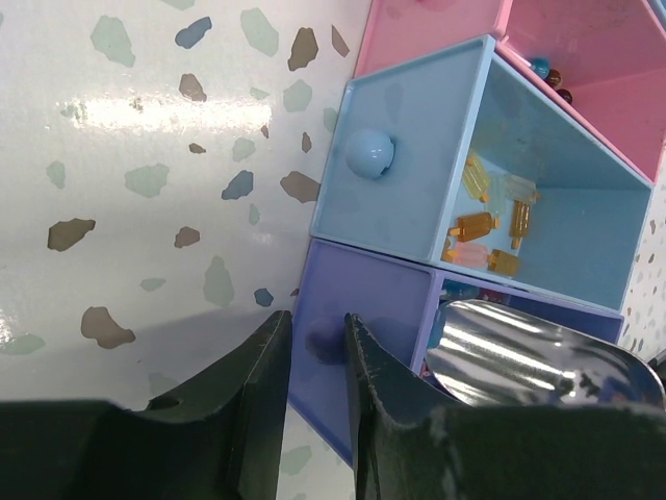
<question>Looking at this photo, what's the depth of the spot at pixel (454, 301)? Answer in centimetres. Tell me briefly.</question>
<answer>Around 21.7 centimeters.</answer>
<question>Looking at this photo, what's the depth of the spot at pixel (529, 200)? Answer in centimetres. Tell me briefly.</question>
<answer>Around 26.5 centimeters.</answer>
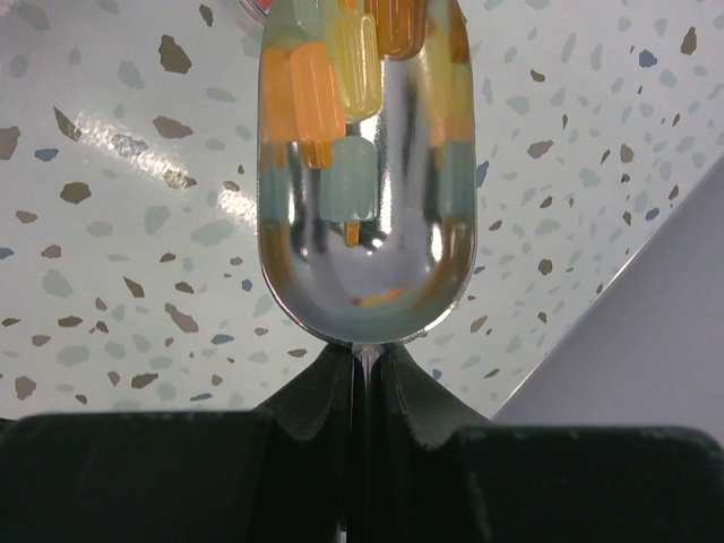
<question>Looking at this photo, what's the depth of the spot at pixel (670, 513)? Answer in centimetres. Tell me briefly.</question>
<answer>Around 3.0 centimeters.</answer>
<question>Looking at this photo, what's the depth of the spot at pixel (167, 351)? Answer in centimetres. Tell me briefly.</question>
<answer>Around 32.6 centimeters.</answer>
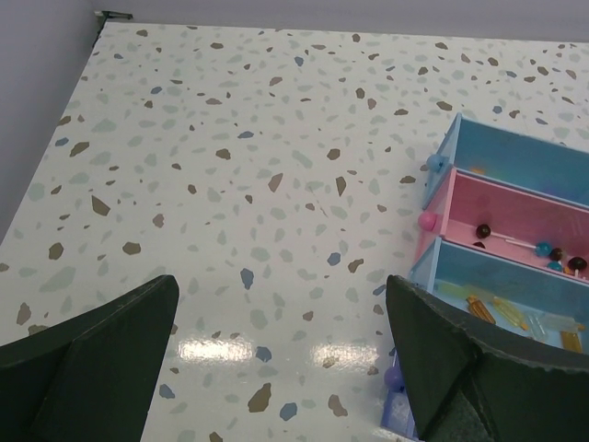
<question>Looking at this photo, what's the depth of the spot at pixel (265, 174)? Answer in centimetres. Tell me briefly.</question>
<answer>Around 41.2 centimeters.</answer>
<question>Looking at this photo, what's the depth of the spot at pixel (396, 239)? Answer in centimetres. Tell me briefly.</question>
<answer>Around 37.7 centimeters.</answer>
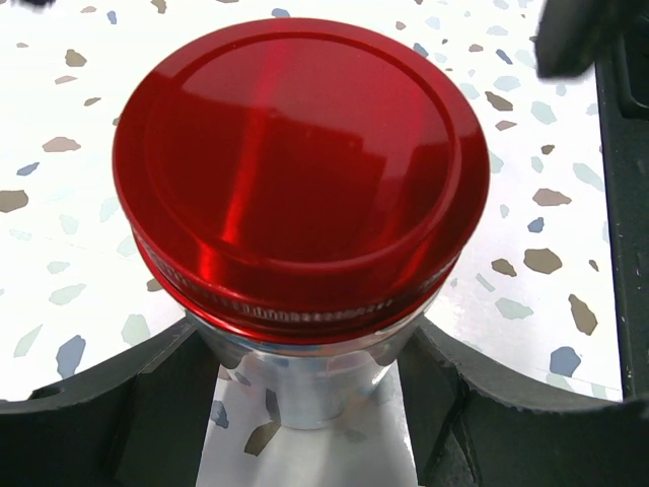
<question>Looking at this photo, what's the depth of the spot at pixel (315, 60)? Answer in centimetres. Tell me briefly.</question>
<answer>Around 7.6 centimeters.</answer>
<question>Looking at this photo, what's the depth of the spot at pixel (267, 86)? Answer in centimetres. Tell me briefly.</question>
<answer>Around 7.2 centimeters.</answer>
